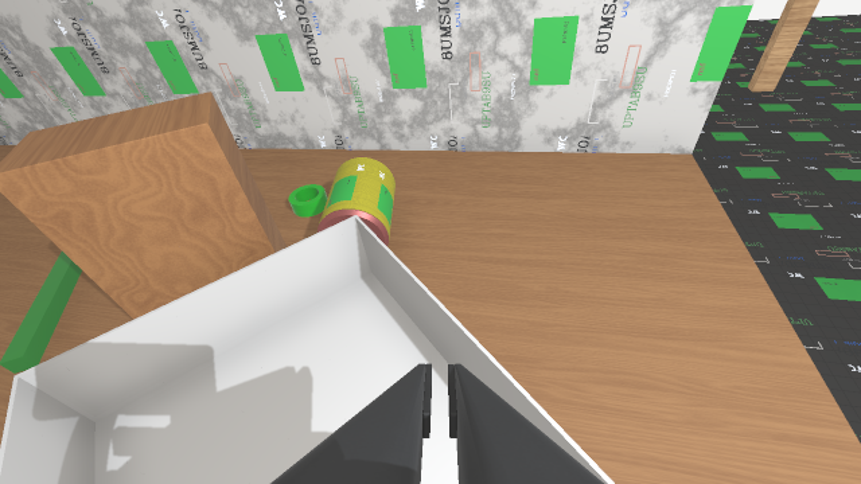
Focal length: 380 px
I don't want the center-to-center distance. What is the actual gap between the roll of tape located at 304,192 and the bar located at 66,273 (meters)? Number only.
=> 0.25
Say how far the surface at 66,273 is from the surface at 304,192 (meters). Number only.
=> 0.28
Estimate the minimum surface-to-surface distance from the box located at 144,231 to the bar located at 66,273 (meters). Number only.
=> 0.11
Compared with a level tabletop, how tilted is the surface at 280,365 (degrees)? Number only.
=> 0
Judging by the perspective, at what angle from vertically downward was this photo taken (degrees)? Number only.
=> 48
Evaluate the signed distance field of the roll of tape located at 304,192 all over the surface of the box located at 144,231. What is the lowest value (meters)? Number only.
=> 0.07
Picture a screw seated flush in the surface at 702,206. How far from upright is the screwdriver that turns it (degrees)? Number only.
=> 0
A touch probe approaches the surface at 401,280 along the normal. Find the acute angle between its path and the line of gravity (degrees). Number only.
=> 90
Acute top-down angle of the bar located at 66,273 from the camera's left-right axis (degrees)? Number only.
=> 69
